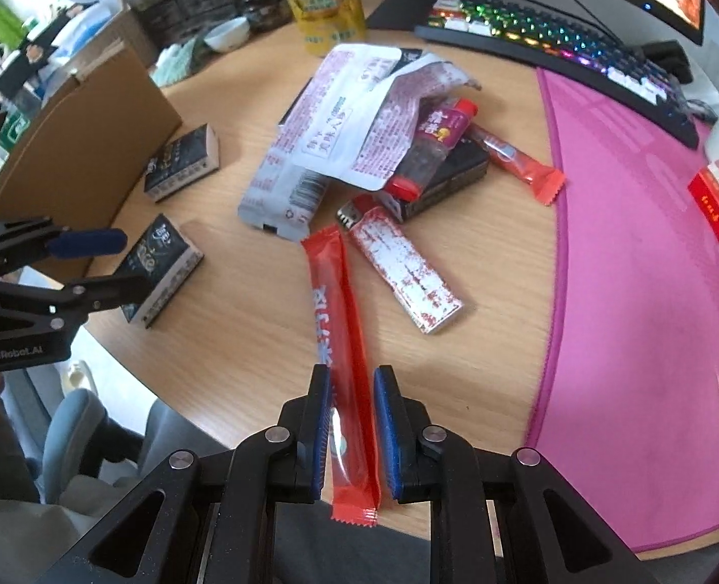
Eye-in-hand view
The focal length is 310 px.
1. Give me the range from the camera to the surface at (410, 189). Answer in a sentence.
It's about 11.8 cm away.
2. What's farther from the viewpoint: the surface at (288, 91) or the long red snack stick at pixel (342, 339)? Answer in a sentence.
My answer is the surface at (288, 91).
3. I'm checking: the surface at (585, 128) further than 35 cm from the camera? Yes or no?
No.
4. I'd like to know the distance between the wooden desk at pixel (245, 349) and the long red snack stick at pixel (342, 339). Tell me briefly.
Straight line: 4.8 cm.
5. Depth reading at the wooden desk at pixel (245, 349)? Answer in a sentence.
The depth is 13.4 cm.
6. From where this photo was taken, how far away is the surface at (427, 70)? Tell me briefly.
12.8 cm.
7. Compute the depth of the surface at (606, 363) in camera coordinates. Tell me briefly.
Depth: 10.2 cm.
